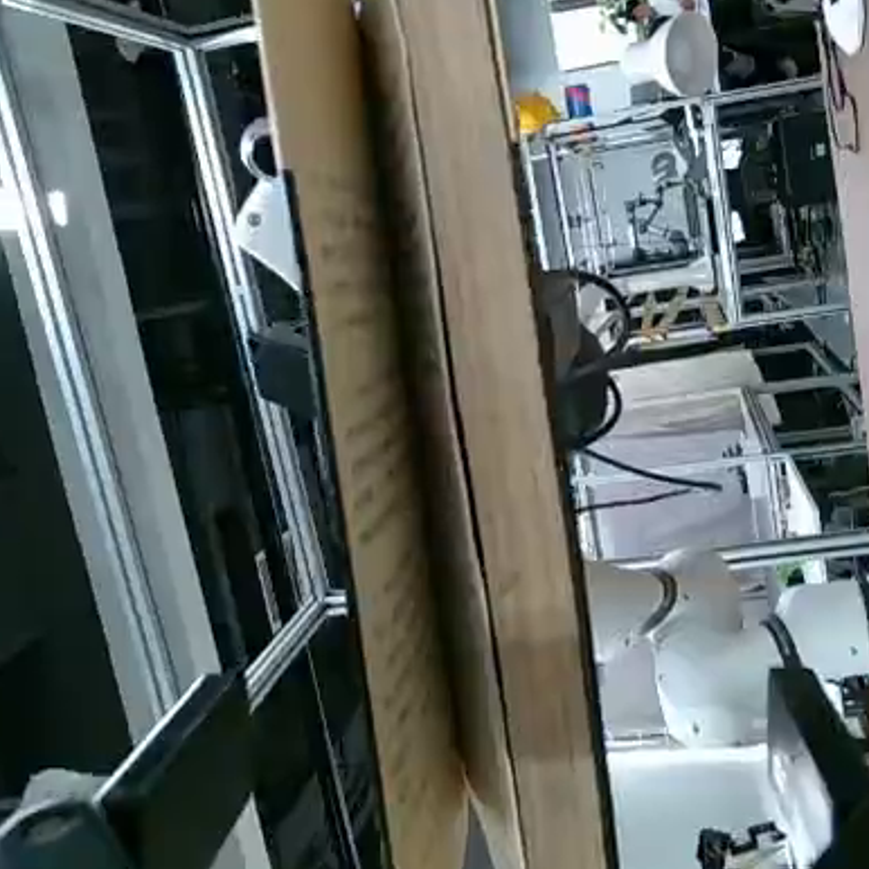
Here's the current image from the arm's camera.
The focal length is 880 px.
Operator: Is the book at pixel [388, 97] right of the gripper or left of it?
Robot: left
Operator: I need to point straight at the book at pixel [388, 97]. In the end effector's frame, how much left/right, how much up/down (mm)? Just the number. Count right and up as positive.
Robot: -34, 112
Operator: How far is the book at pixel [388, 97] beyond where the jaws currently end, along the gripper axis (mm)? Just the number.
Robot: 66
